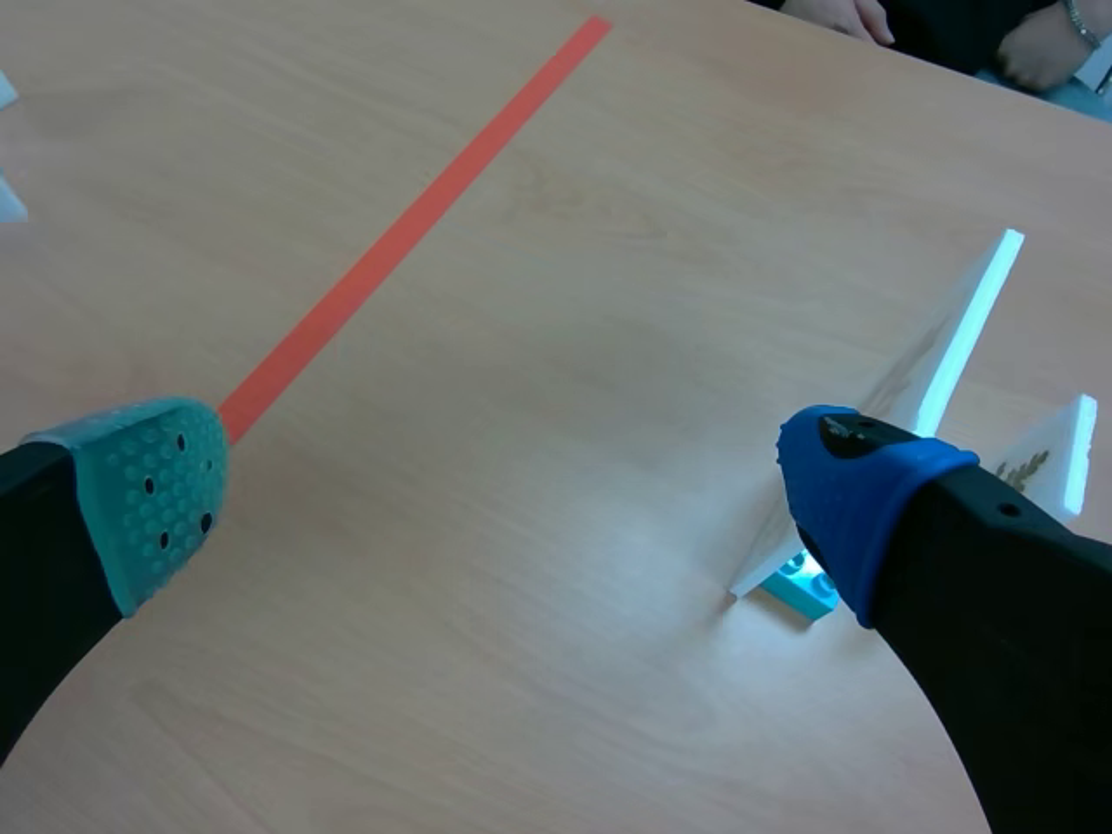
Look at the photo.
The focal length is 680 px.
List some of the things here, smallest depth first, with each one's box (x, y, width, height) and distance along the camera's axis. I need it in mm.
- white card: [731, 229, 292, 367], 198 mm
- white card: [982, 394, 116, 129], 250 mm
- blue toy brick: [761, 551, 78, 69], 293 mm
- red tape strip: [219, 17, 393, 426], 338 mm
- blue toy brick: [0, 172, 28, 50], 374 mm

